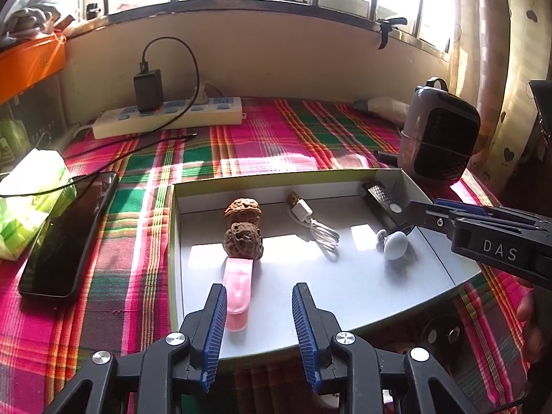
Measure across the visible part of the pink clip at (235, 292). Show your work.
True size ≈ 4.9 cm
Opposite edges: (233, 331), (238, 258)
Size in the image = sqrt((238 - 233)^2 + (331 - 258)^2) = 73 px
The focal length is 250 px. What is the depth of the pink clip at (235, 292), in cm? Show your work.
Depth = focal length * true size / size in the image = 250 * 4.9 / 73 = 16.8 cm
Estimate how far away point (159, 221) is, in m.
0.221
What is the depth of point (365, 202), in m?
0.249
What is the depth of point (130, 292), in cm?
16.9
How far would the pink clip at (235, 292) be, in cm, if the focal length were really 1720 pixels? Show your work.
Depth = focal length * true size / size in the image = 1720 * 4.9 / 73 = 115.5 cm
